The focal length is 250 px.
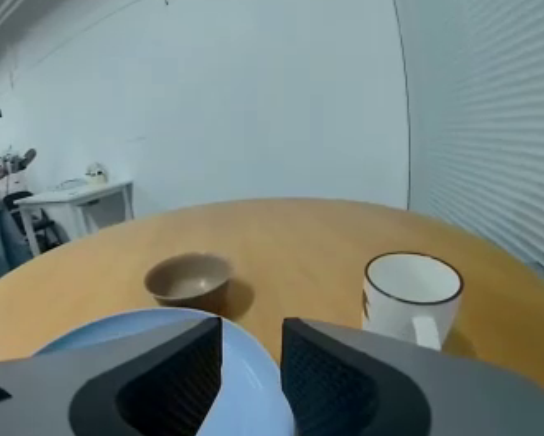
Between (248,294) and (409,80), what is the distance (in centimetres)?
109.0

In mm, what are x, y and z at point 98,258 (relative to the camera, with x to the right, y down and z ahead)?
(-364, 92, 451)

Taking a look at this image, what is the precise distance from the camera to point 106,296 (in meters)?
0.325

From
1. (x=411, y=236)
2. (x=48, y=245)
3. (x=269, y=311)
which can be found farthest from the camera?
(x=48, y=245)

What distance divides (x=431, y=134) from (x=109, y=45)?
221.0 centimetres

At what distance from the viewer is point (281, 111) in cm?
135.1

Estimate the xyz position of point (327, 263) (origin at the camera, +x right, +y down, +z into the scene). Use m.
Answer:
(0.086, 0.071, 0.385)

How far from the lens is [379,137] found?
1242mm

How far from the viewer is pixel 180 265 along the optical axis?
343 millimetres

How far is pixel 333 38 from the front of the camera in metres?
1.152

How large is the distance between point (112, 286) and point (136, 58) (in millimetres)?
1807

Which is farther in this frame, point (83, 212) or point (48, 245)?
point (48, 245)

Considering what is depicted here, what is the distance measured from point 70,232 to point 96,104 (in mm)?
1373

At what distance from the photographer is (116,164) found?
172.2 cm

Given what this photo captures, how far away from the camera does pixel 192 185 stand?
1.624m

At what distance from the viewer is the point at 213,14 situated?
1.235 metres

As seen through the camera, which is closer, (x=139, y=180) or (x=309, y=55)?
(x=309, y=55)

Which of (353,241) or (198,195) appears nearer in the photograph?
(353,241)

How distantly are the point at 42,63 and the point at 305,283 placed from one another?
123.85 inches

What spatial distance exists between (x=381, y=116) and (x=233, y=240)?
3.685ft

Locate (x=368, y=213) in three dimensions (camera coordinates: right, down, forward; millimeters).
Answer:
(230, -8, 575)

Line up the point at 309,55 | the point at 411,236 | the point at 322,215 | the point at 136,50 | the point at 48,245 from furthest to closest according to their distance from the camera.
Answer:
1. the point at 48,245
2. the point at 136,50
3. the point at 309,55
4. the point at 322,215
5. the point at 411,236

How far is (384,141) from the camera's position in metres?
1.237
